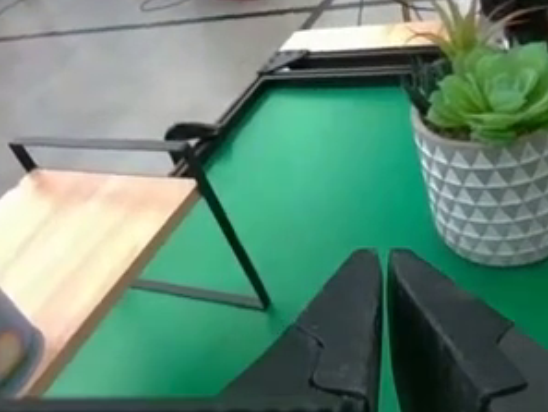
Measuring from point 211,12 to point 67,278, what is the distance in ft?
11.78

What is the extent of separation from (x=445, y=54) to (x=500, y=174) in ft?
0.34

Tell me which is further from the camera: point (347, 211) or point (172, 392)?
point (347, 211)

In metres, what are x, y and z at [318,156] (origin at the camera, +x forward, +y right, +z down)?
(0.693, 0.053, -0.058)

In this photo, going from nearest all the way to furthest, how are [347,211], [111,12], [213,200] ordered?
[213,200] < [347,211] < [111,12]

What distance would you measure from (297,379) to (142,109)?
3072mm

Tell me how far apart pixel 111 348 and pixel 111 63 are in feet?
10.85

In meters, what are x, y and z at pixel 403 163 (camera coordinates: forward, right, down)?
(0.632, 0.139, -0.046)

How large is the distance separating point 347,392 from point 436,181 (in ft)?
1.39

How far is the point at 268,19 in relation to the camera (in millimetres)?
3398

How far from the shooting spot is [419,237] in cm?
54.1

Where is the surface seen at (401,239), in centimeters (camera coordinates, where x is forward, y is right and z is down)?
(54.9, 11.8, 3.1)

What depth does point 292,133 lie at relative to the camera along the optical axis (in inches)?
29.42

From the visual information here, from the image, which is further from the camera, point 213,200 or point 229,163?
point 229,163

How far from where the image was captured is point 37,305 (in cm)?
40.7

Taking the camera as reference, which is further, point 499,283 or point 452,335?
point 499,283

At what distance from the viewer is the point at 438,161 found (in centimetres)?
44.3

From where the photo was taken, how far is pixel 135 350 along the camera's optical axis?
0.56 metres

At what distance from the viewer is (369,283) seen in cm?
8.8

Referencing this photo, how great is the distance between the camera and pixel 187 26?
3.69m

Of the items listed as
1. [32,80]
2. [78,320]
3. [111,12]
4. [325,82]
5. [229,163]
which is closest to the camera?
[78,320]

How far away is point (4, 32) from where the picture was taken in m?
4.83

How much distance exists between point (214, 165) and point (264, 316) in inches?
10.71
